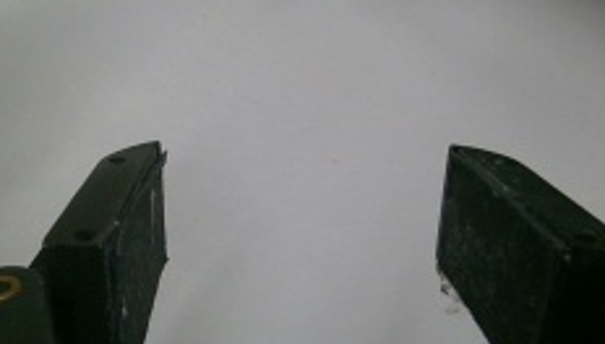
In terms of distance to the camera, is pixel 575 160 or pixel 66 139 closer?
pixel 66 139

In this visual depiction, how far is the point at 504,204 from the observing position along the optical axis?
0.287 ft

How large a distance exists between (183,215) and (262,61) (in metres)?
0.074

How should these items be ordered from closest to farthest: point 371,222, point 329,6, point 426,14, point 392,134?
point 371,222
point 392,134
point 329,6
point 426,14

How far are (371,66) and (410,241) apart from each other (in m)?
0.078

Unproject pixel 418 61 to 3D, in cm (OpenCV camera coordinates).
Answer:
(4.9, -4.8, 25.0)

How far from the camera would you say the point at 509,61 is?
273 mm

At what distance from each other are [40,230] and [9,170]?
0.022m

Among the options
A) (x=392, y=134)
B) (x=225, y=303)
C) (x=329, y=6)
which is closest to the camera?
(x=225, y=303)

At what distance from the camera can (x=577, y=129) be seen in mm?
265

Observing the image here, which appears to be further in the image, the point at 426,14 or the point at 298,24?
the point at 426,14

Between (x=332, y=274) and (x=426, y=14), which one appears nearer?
(x=332, y=274)

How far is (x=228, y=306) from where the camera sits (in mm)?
165

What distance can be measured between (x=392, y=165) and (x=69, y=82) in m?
0.119

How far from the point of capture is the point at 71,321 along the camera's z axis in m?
0.070

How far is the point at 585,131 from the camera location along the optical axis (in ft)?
0.873

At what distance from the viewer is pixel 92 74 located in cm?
18.7

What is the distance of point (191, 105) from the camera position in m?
0.195

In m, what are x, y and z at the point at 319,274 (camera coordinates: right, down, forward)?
(0.005, 0.033, 0.181)

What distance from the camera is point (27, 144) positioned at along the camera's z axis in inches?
6.52

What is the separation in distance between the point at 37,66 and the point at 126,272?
13.0cm

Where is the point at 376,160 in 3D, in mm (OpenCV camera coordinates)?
(27, -4, 214)

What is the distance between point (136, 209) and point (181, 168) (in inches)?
3.88
